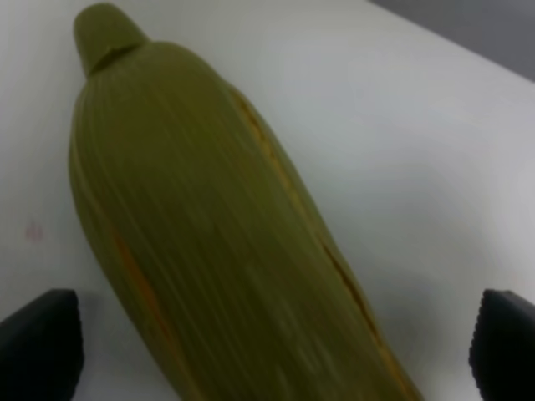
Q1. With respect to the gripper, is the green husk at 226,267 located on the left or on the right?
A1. left

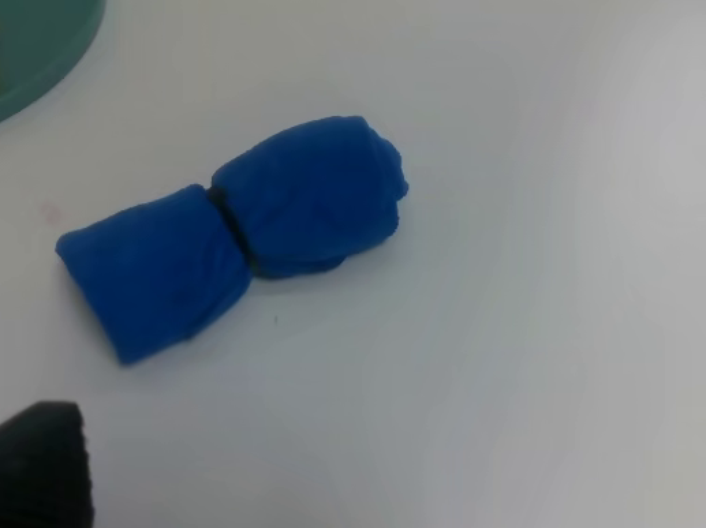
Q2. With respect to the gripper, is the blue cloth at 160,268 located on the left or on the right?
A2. left

